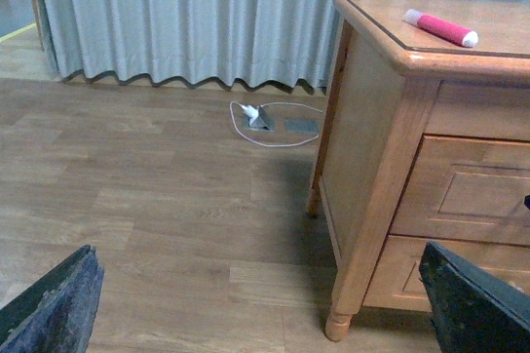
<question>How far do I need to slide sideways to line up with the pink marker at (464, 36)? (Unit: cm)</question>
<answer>24.1 cm to the right</answer>
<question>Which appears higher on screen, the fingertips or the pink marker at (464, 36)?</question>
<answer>the pink marker at (464, 36)</answer>
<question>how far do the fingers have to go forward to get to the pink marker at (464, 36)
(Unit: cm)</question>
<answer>33.5 cm</answer>
